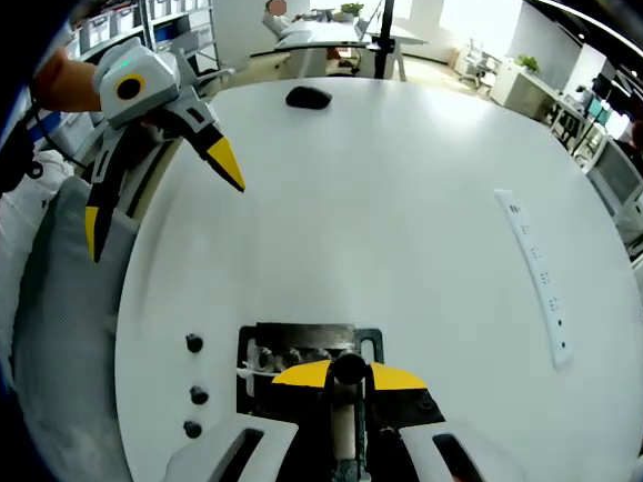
> Find a small dark rubber stopper. Give the pixel, then the depth in m. Write "unknown" for anything that's not in the picture.
column 348, row 369, 0.113 m
> From the camera's viewpoint, is point column 427, row 331 closer in than the white table at column 401, row 213? Write "unknown" for anything that's not in the picture.
Yes.
> Could you estimate how far point column 187, row 394 is from the camera? Use a full sentence.
Point column 187, row 394 sits 0.177 m from the camera.
> Not the pixel distance, the real one: how far is point column 215, row 295 from point column 512, row 93? Use a full sentence.
Point column 215, row 295 and point column 512, row 93 sit about 4.086 m from each other.
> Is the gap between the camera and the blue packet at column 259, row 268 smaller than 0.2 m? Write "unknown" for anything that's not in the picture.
unknown
